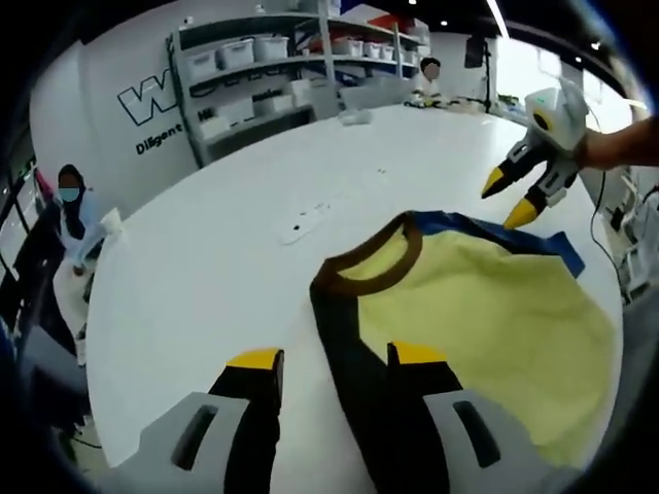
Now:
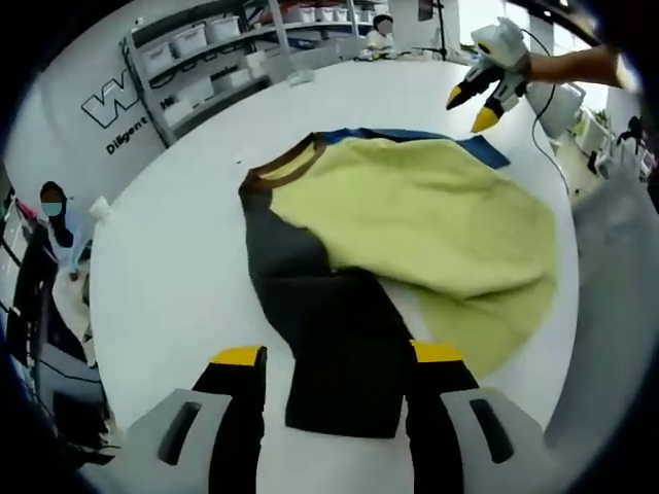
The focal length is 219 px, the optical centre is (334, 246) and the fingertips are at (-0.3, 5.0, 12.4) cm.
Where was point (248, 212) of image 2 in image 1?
[327, 335]
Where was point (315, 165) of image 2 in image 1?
[414, 268]
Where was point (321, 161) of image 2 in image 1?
[421, 263]
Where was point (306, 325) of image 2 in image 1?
out of view
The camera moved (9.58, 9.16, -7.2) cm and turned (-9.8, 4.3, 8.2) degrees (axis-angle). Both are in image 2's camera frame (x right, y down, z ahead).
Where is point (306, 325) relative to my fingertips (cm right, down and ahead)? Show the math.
In image 1: out of view, so can't triangulate
Depth ≈ 15.5 cm
Right of the camera ≈ -2.1 cm
Down from the camera ≈ 5.9 cm
Offset = (right, down, depth) − fingertips = (-2.1, 5.9, 15.5) − (-0.3, 5.0, 12.4) = (-1.8, 0.9, 3.1) cm
Would the fingertips close on that exact spot? no
